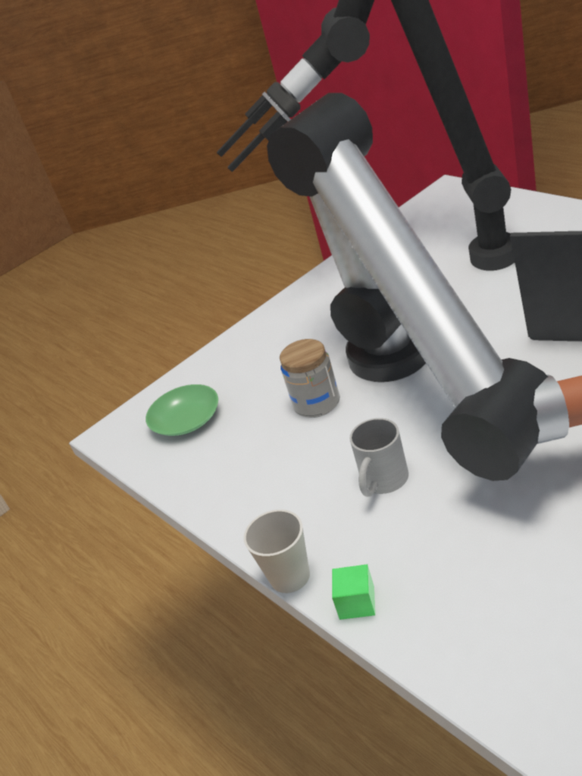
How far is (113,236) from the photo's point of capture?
148.83 inches

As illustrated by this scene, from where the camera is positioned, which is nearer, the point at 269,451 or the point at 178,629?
the point at 269,451

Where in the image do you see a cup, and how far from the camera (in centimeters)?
(276, 538), 110.5 centimeters

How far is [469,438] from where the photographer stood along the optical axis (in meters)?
1.036

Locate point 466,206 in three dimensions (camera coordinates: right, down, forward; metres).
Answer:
(0.356, -0.369, 1.756)

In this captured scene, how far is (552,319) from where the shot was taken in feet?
4.298

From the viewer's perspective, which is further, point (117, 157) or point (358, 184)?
point (117, 157)

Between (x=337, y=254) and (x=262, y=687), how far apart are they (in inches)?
38.52

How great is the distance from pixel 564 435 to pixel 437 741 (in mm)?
829

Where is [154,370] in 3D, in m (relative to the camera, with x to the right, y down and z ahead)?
(-0.449, -0.059, 2.853)

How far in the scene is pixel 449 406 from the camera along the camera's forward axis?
1289mm

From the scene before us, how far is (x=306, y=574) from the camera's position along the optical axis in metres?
1.086

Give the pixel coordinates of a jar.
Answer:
(309, 378)

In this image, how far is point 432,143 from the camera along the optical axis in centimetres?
227.7

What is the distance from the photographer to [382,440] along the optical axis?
1.207m

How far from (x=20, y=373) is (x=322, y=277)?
172.0 centimetres

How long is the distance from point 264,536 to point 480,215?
0.732 metres

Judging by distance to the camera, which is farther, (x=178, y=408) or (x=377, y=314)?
(x=178, y=408)

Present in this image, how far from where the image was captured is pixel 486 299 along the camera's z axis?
1481mm
